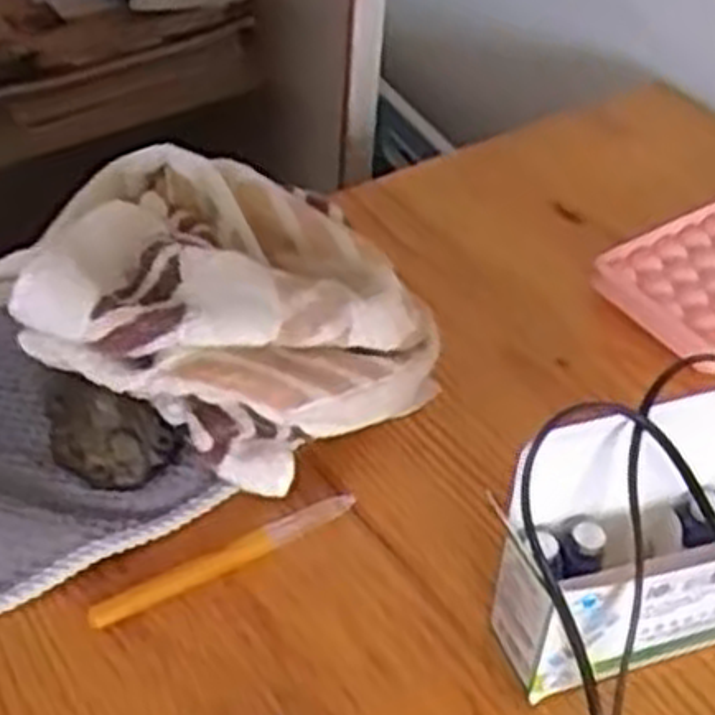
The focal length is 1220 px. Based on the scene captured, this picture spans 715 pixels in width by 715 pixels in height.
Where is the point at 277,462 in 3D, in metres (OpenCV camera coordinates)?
(-0.037, 0.048, 0.558)

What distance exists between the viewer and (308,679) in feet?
1.63

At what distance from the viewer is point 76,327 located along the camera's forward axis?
1.647 ft

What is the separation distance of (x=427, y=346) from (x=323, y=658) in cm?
17.3

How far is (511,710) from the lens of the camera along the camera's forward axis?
491mm

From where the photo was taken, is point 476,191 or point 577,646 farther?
point 476,191

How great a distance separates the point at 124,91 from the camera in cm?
127.3

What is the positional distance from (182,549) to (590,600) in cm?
18.7

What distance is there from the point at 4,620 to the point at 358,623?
5.83 inches

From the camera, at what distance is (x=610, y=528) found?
19.53 inches

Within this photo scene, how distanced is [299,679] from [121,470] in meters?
0.13

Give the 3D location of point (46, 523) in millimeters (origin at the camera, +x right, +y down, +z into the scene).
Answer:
(-133, 71, 527)

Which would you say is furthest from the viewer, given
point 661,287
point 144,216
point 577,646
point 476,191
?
point 476,191

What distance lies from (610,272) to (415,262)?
0.11m

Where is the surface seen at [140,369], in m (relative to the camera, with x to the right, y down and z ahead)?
(-0.090, 0.005, 0.514)

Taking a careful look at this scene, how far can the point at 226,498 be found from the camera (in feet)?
1.83

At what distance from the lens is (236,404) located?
530 millimetres

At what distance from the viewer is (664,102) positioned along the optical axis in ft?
2.71

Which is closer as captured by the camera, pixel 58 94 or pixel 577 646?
pixel 577 646

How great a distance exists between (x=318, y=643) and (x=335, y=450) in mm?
108

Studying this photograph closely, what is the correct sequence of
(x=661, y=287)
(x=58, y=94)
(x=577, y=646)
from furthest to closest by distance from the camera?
(x=58, y=94)
(x=661, y=287)
(x=577, y=646)

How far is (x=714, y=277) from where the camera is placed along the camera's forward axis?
2.272 ft

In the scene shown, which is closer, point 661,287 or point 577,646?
point 577,646
